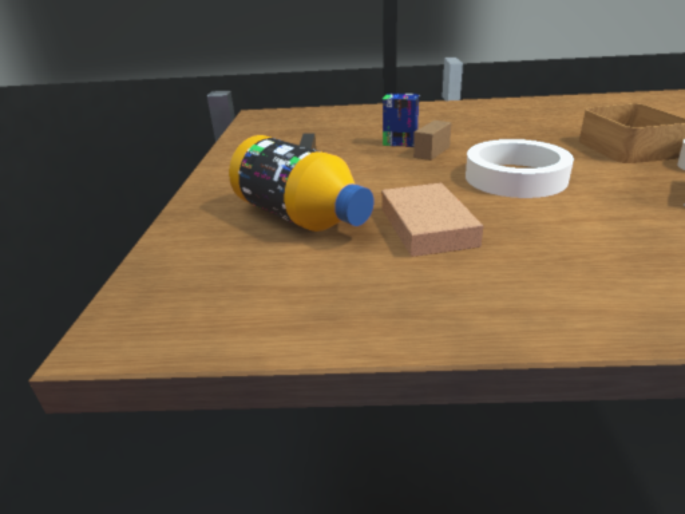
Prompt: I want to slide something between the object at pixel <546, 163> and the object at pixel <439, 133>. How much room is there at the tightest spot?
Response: 1.9 inches.

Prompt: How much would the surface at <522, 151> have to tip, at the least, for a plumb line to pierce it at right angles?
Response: 90 deg.

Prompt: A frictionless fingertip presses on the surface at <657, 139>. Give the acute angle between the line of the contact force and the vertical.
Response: 90 deg.

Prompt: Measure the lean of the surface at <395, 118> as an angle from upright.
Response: 0 deg.

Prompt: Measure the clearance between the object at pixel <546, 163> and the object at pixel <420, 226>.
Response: 1.9 inches.

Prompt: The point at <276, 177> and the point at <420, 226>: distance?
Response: 4.7 inches.

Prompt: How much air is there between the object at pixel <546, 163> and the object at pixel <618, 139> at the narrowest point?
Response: 2.8 inches.

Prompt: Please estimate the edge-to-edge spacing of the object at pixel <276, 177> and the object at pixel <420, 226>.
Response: 0.8 inches.

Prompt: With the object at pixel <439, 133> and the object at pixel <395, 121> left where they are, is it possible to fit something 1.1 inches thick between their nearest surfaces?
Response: No.

